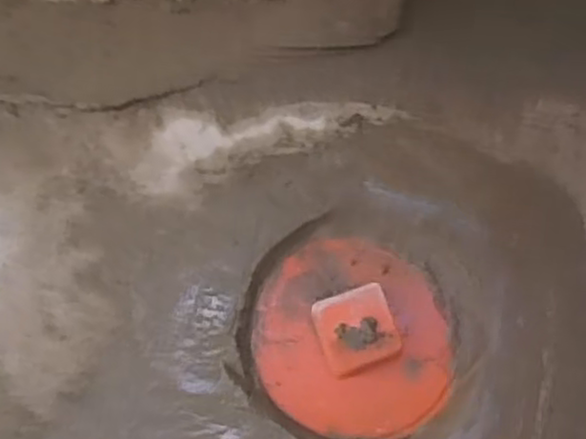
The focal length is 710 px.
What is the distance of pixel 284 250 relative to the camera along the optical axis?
580mm

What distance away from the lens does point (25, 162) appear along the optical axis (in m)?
0.601

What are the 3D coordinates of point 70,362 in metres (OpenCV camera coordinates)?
(-0.170, 0.110, 0.559)

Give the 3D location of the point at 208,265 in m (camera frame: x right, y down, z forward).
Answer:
(-0.067, 0.036, 0.571)

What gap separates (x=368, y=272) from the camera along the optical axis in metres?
0.578

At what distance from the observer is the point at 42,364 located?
1.836 feet

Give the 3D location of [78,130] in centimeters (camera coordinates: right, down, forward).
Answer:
(-17.7, -7.3, 60.7)

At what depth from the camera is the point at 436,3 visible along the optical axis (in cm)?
62.2

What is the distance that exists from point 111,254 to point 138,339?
72mm

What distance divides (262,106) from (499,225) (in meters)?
0.223

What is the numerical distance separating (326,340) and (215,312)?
90 mm

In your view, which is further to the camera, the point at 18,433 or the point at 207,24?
the point at 207,24

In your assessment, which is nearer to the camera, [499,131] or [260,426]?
[260,426]

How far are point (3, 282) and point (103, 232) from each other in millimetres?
85

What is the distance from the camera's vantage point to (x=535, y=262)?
561 millimetres

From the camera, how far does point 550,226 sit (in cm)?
56.7

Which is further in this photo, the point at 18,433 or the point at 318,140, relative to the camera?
the point at 318,140

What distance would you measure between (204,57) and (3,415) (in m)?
0.329

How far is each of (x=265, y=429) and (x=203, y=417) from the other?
0.156ft

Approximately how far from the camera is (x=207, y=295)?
0.564m

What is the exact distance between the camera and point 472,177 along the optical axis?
23.00 inches
